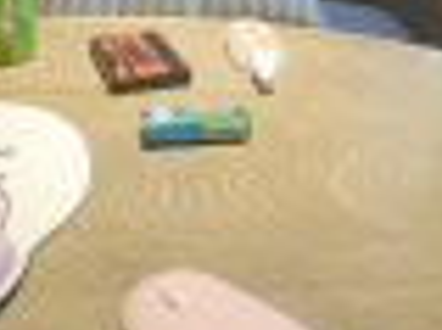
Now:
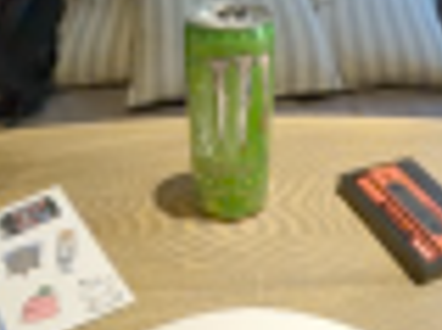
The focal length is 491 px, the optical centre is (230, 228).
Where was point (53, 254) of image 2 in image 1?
out of view
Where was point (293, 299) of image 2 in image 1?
[18, 100]
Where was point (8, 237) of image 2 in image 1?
out of view
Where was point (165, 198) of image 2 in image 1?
out of view
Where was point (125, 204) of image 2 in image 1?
out of view
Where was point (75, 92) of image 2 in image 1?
out of view
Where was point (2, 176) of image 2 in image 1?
out of view
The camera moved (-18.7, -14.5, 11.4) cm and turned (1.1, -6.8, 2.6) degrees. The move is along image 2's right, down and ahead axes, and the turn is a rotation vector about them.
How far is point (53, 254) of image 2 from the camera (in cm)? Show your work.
Same point in image 1: out of view, so can't triangulate
Estimated depth ≈ 34.1 cm
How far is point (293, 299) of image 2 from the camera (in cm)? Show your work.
Same point in image 1: (18, 100)
Lens distortion: too large to triangulate
Estimated depth ≈ 31.0 cm
